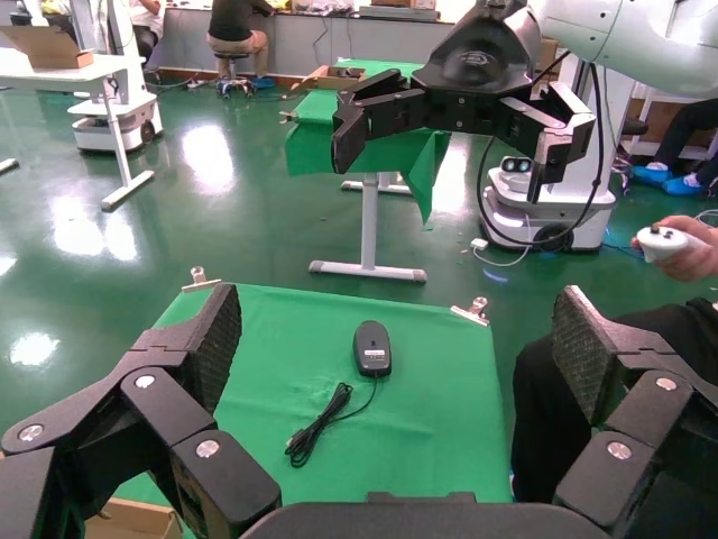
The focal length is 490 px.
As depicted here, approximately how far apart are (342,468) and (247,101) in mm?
4703

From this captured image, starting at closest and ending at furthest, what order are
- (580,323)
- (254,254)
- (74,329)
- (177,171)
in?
(580,323), (74,329), (254,254), (177,171)

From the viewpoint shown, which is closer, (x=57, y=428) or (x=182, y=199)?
(x=57, y=428)

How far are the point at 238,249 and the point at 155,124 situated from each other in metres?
2.040

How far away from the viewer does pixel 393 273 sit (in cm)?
225.7

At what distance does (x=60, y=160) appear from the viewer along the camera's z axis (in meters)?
3.388

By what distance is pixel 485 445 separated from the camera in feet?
2.330

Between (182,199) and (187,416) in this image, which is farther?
(182,199)

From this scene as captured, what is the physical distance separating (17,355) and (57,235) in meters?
0.942

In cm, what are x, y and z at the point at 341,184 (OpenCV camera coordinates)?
(-11.4, -55.5, 321.8)

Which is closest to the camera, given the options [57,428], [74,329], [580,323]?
[57,428]

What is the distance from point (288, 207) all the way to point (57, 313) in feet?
4.422

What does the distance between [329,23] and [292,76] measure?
688 mm

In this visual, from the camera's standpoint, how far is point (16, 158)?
3360 millimetres

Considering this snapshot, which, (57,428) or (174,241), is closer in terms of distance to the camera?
(57,428)

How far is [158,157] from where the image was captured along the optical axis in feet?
11.478

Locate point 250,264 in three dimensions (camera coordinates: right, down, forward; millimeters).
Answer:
(-527, -24, 2389)

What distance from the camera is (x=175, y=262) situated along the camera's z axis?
2372mm

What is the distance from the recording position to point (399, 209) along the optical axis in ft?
9.454

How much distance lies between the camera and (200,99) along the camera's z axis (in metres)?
4.845

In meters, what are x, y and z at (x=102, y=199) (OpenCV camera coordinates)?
(-1.519, -0.415, 2.907)

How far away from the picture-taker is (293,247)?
2.541 metres

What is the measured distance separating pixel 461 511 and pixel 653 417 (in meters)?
0.047
